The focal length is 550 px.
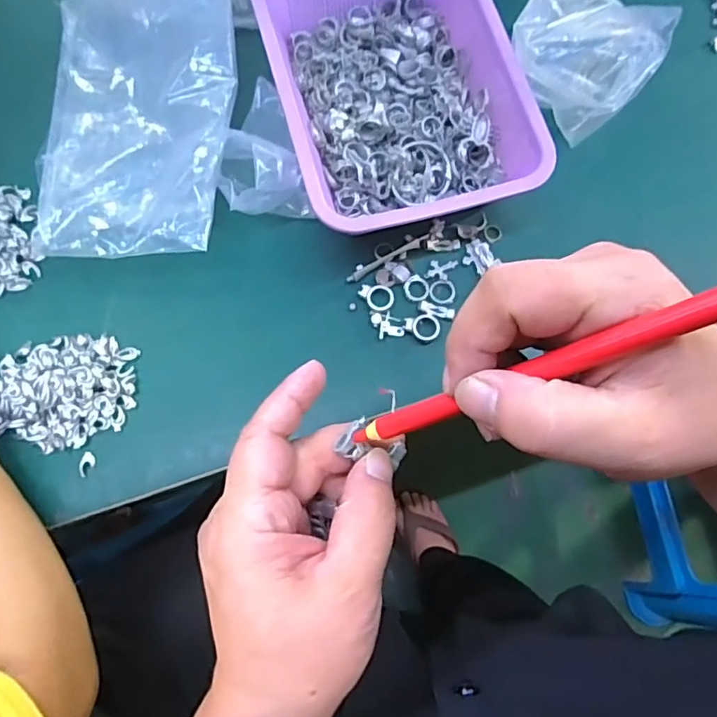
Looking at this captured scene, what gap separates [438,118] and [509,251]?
0.149 meters

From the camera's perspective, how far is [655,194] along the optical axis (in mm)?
576

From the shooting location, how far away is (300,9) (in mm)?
562

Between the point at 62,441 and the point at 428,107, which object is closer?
the point at 62,441

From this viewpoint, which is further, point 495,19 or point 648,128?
point 648,128

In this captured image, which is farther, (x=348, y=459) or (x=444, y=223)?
(x=444, y=223)

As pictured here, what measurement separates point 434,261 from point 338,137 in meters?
0.153

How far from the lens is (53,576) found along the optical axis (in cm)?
42.2

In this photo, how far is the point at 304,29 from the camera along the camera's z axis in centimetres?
57.6

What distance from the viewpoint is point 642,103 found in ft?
1.902

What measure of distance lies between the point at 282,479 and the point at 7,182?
0.518 meters

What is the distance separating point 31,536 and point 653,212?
643 millimetres

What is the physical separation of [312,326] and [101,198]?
0.227 m

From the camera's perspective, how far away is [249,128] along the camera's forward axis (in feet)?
1.744

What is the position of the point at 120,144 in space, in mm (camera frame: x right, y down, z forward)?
(-229, -207, 524)

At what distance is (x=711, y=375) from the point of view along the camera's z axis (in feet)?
0.526

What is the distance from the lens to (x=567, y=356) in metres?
0.167

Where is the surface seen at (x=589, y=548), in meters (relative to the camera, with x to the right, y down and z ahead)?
(0.480, 0.393, 1.172)

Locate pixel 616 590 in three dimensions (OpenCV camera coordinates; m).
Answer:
(0.524, 0.470, 1.153)

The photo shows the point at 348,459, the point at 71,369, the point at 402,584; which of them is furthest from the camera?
the point at 402,584

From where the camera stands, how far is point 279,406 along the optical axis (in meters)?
0.212

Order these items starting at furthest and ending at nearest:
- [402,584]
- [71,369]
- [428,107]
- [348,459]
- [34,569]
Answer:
[402,584] → [428,107] → [71,369] → [34,569] → [348,459]

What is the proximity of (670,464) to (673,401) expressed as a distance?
0.019 metres
